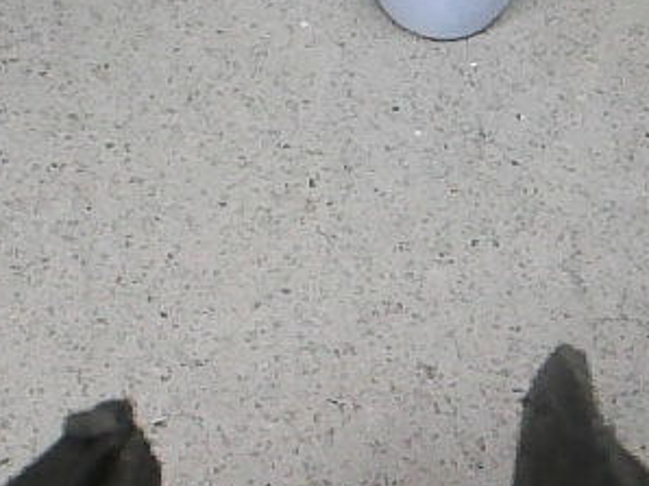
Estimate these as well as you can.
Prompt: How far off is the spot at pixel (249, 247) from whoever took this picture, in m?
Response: Close to 0.372 metres.

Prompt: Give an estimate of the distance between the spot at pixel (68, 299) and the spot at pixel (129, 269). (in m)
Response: I'd say 0.022 metres.

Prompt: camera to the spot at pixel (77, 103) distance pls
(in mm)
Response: Roughly 396 millimetres from the viewpoint.

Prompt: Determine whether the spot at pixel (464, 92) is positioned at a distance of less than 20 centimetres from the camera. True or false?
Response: False

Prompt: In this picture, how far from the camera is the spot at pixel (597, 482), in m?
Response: Somewhere near 0.100 metres.

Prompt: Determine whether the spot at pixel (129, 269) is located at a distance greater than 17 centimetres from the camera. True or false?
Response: True

